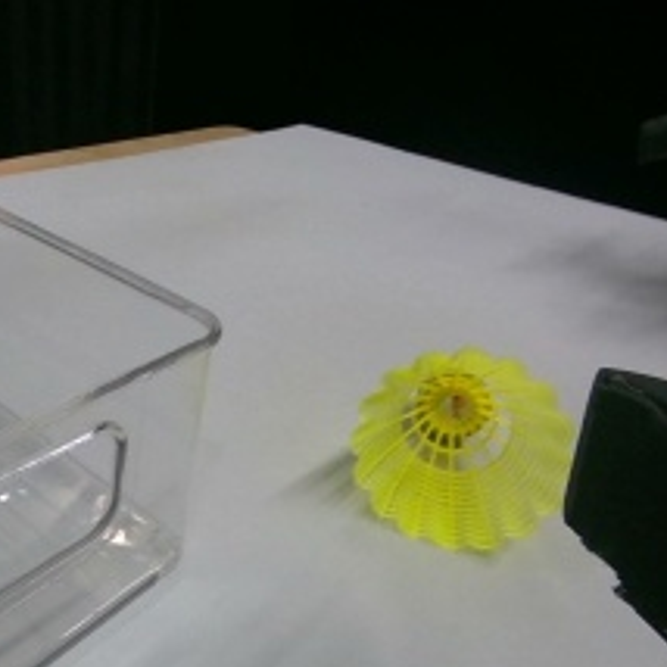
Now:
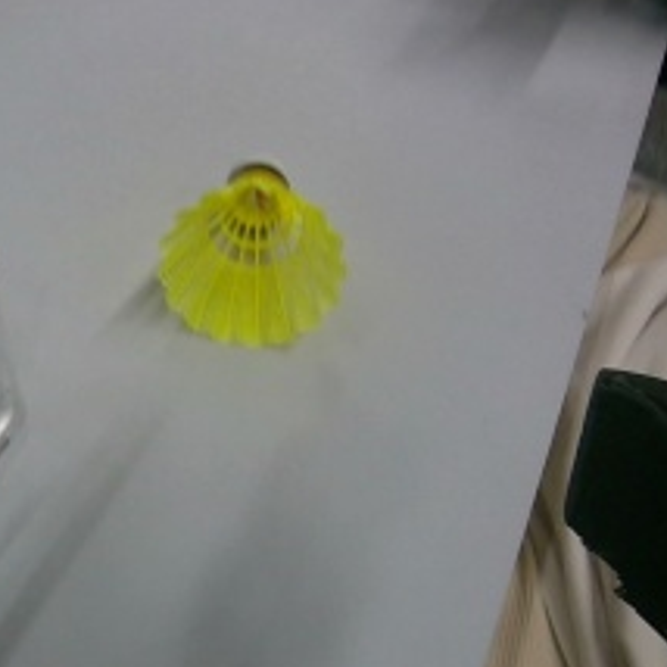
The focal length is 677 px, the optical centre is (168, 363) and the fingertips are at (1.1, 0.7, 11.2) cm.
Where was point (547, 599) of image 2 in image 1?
out of view
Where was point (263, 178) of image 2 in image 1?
[462, 384]
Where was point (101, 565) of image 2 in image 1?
out of view
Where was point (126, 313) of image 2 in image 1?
[301, 488]
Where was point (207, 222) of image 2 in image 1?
[400, 412]
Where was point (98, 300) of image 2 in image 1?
[272, 472]
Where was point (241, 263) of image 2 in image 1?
[432, 464]
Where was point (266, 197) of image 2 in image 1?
[464, 403]
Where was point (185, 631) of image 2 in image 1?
out of view
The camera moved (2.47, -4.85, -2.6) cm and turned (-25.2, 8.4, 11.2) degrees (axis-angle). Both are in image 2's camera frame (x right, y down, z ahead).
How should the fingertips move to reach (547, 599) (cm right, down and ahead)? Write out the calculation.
Match in image 1: out of view, so can't triangulate
Estimated depth ≈ 25.6 cm
Right of the camera ≈ 14.5 cm
Down from the camera ≈ 9.0 cm
Offset = (right, down, depth) − fingertips = (14.5, 9.0, 25.6) − (1.1, 0.7, 11.2) = (13.4, 8.3, 14.4) cm
If I closed now, would that point be between the fingertips? no
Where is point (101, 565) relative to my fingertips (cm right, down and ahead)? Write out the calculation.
Match in image 1: out of view, so can't triangulate
Estimated depth ≈ 20.6 cm
Right of the camera = (x − centre x) × depth / focal length = (101 − 168) × 20.6 / 677 = -2.0 cm
Down from the camera = (y − centre y) × depth / focal length = (565 − 363) × 20.6 / 677 = 6.1 cm
Offset = (right, down, depth) − fingertips = (-2.0, 6.1, 20.6) − (1.1, 0.7, 11.2) = (-3.1, 5.4, 9.4) cm
If I closed now, would that point be between the fingertips? no
